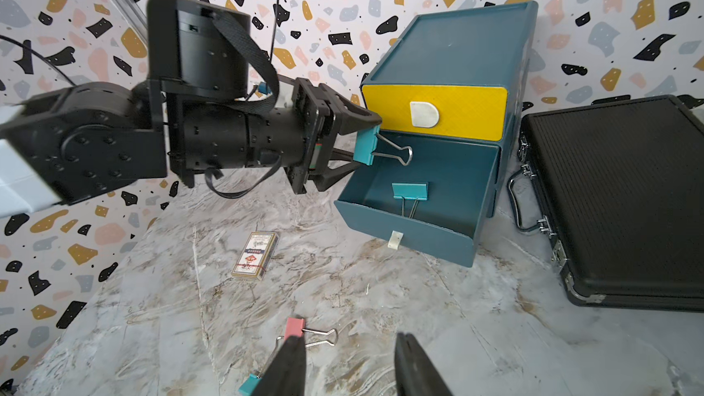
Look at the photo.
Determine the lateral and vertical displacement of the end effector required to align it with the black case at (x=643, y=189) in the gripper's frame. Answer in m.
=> right 0.356, then down 0.062
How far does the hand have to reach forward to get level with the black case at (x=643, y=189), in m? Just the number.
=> 0.243
